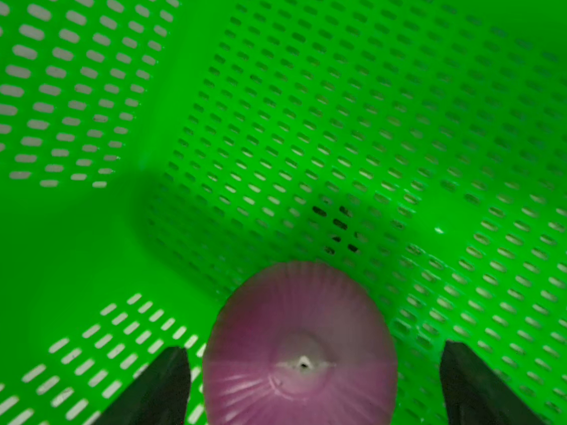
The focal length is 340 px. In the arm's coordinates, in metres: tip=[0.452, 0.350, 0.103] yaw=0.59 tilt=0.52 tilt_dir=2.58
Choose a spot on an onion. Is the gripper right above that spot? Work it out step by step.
Onion: at (300, 373)
Going straight down, the gripper lands at: (327, 313)
Error right in the image ≈ -0.006 m
Error up in the image ≈ -0.015 m
Image right, in the arm's axes = (cos(yaw), sin(yaw)) = (cos(0.59), sin(0.59)) = (0.831, 0.556)
Image up, in the arm's axes = (-sin(yaw), cos(yaw)) = (-0.556, 0.831)
Move = error right × image right + error up × image up = -0.006 × (0.831, 0.556) + (-0.015) × (-0.556, 0.831) = (0.003, -0.016) m
New position = tip + move = (0.452, 0.350) + (0.003, -0.016) = (0.455, 0.334) m
Distance to move = √(0.003² + (-0.016)²) = 0.016 m
Lined up (within 0.02 m)? 0.016 < 0.02, so yes
